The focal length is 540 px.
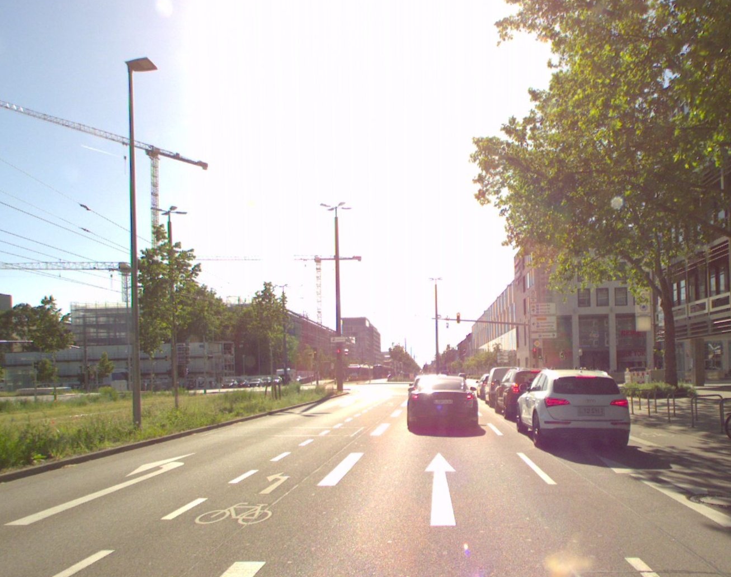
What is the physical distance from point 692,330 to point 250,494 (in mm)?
31903

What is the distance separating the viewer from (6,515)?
5.95 meters

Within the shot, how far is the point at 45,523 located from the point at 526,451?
7589 mm

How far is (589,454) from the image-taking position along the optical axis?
364 inches

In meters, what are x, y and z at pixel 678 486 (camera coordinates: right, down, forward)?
(4.16, 2.56, 6.46)

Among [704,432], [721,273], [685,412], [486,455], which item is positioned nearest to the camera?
[486,455]

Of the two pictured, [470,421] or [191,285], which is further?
[191,285]

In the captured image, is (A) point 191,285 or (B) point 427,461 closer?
(B) point 427,461

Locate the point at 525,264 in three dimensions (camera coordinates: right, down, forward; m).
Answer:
(8.88, -1.29, 29.58)

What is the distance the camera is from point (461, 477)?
7.35 m

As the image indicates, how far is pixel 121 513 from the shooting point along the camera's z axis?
5945 mm

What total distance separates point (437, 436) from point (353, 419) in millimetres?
5447

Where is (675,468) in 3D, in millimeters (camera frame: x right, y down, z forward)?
(5021, 2827, 7915)

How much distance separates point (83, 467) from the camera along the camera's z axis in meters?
8.99

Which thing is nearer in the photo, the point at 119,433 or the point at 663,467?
the point at 663,467

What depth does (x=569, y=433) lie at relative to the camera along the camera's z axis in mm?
9946

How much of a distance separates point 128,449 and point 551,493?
27.7 ft

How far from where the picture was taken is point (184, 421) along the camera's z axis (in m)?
14.8

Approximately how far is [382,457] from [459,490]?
2.96 m

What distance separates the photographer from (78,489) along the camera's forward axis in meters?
7.34

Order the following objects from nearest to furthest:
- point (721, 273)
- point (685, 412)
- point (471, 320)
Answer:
point (685, 412) < point (721, 273) < point (471, 320)

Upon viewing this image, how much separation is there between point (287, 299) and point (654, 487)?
23.1 metres

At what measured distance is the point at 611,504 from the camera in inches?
223
